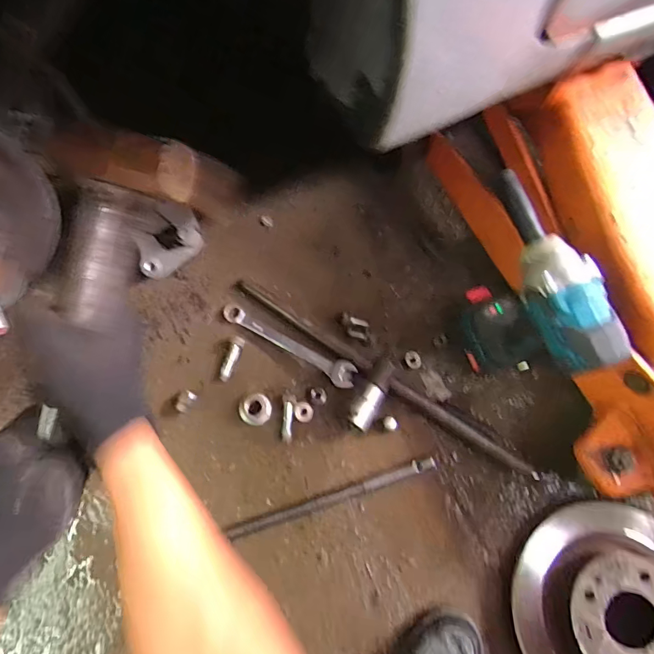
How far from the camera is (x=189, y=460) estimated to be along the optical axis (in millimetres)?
574

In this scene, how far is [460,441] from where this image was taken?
0.583 m

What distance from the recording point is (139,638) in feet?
0.868

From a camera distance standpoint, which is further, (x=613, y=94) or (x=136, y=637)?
(x=613, y=94)

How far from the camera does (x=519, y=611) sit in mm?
522

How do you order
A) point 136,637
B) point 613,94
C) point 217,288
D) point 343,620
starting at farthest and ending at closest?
1. point 217,288
2. point 343,620
3. point 613,94
4. point 136,637

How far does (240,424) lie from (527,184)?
1.537 ft

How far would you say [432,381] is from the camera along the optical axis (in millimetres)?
610

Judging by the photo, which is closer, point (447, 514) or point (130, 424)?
point (130, 424)

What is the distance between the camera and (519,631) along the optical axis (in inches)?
20.32

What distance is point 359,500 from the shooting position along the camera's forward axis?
56.1 centimetres

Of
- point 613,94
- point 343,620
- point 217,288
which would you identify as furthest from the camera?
point 217,288

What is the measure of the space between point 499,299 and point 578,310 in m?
0.182

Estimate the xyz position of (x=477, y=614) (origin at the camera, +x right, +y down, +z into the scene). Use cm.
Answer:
(18.2, 34.8, 52.9)

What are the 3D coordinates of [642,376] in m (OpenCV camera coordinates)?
(0.349, 0.054, 0.483)

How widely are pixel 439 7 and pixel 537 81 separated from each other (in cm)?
9.6

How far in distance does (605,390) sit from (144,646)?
530mm

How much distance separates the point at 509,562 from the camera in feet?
1.776

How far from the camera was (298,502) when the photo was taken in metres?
0.563

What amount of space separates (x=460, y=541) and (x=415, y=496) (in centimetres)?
7.7

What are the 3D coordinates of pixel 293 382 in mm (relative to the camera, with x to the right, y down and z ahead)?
(-47, 76, 602)

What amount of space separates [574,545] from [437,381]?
0.248 meters

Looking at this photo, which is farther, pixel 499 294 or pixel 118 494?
pixel 499 294
